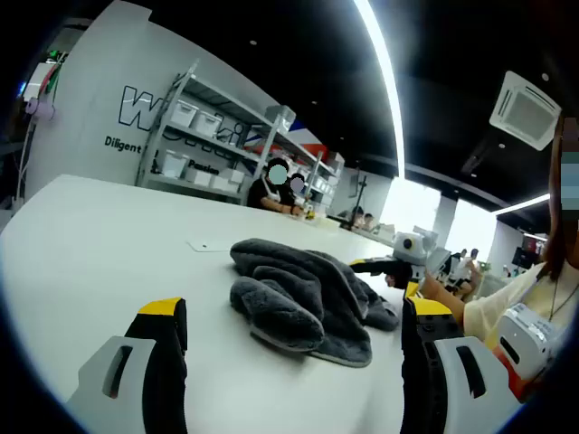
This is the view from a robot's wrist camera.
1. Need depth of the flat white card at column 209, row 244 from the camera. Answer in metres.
0.41 metres.
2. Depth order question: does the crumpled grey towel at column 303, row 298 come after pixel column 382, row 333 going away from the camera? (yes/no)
No.
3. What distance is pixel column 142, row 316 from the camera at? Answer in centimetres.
7 centimetres.
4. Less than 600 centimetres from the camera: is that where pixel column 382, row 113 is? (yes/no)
Yes.
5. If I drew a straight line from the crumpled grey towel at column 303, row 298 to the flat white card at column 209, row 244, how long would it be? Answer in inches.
11 inches.
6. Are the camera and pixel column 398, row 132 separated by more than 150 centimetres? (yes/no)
Yes.
